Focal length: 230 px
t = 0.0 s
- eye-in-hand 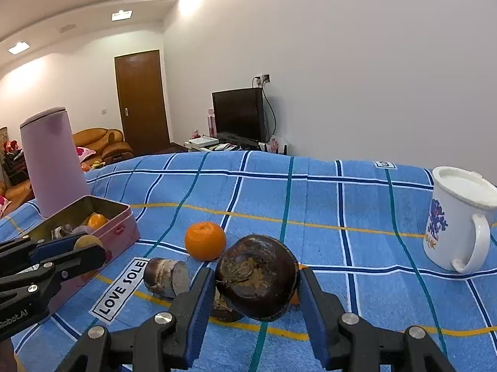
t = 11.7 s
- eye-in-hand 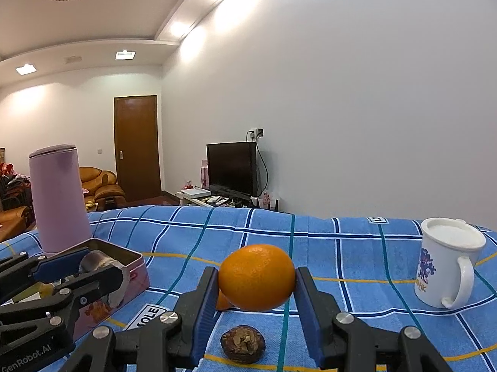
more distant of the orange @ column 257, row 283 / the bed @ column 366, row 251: The bed.
